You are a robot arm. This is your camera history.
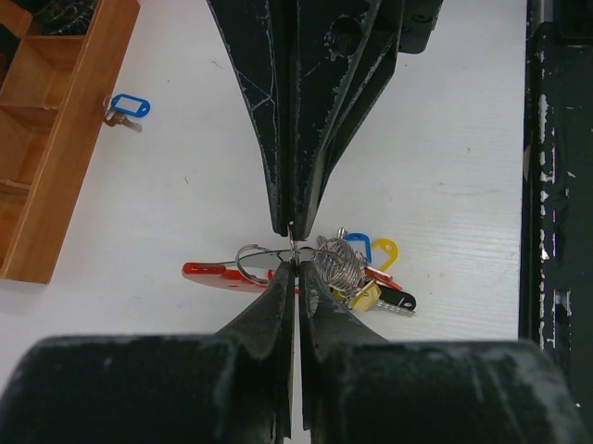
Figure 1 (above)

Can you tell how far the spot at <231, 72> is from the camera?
386 millimeters
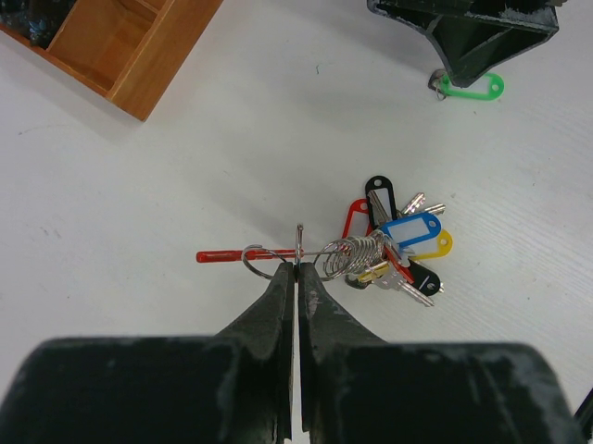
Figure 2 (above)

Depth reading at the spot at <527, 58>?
285 millimeters
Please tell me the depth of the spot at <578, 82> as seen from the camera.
276 millimeters
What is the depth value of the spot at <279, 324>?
83 millimeters
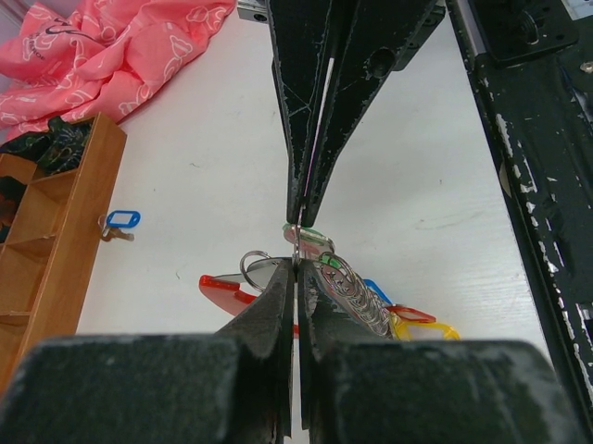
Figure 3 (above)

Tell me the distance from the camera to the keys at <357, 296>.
169 millimeters
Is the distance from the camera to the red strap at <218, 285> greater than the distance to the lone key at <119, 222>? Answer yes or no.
no
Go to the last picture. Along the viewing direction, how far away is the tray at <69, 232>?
390 millimeters
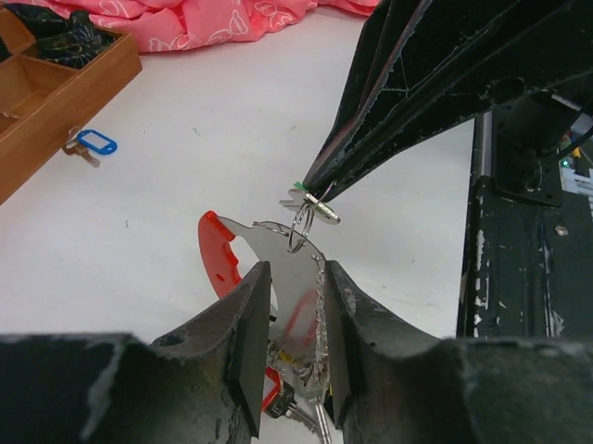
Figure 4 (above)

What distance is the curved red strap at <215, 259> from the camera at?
206 millimeters
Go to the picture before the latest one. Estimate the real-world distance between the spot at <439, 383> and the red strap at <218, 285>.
157 millimeters
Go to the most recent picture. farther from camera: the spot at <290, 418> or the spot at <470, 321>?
the spot at <470, 321>
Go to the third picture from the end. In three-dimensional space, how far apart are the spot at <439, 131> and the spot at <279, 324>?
258 millimeters
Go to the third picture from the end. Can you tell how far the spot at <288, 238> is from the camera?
306 millimeters
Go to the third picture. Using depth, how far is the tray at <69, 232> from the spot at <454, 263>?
388 millimeters
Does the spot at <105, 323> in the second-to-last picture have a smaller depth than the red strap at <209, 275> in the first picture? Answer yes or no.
no
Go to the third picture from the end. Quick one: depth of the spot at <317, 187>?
307 millimeters
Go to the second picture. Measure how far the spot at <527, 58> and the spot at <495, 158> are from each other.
86 millimeters
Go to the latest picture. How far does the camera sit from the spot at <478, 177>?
394 millimeters
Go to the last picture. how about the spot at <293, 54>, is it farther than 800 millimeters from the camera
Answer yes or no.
no
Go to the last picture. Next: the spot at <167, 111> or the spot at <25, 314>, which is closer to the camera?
the spot at <25, 314>
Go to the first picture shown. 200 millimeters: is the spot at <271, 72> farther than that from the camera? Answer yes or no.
no
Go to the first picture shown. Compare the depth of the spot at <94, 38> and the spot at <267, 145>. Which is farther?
the spot at <94, 38>
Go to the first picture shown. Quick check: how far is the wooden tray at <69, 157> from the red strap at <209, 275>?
284 millimeters
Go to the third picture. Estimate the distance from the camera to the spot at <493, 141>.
313 millimeters
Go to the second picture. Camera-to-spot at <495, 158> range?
281 millimeters
